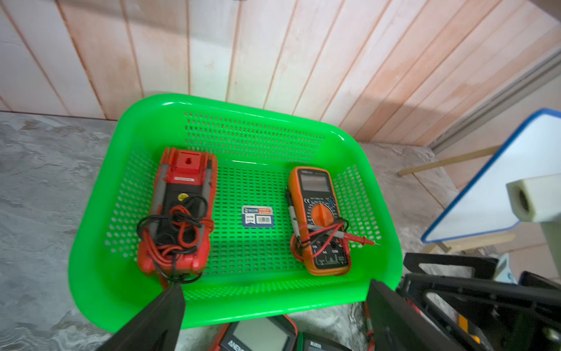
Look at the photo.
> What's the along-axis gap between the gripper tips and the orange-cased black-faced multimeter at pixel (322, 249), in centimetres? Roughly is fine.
15 cm forward.
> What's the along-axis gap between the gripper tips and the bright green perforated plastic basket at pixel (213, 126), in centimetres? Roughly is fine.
25 cm forward.
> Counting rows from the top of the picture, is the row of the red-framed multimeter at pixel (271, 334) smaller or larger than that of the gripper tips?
The row number is larger for the red-framed multimeter at pixel (271, 334).
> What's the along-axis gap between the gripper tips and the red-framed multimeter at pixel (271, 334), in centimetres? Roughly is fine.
7 cm forward.
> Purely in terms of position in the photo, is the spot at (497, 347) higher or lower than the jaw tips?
The spot at (497, 347) is lower in the photo.
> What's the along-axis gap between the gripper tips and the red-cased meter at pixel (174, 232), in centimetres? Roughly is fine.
11 cm forward.
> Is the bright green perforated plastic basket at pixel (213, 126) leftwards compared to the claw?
Yes
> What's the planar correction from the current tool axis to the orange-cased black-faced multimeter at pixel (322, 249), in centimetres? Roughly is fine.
It's 7 cm right and 12 cm down.
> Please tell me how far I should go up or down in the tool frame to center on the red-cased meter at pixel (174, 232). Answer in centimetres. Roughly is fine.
It's 6 cm down.
